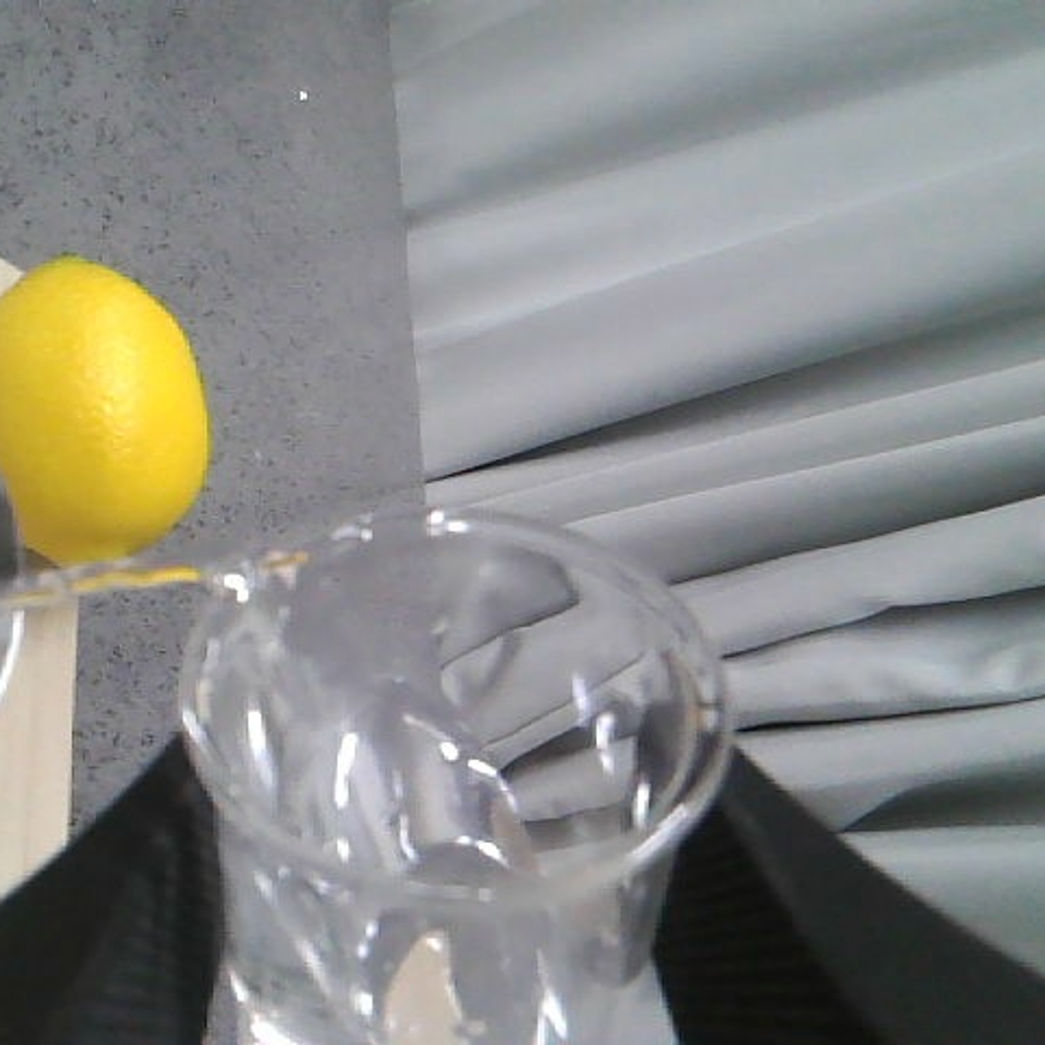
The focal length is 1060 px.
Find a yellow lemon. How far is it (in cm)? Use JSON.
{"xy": [85, 416], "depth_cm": 27.5}
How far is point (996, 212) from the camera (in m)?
0.58
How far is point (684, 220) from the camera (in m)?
0.69
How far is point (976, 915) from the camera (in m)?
0.50
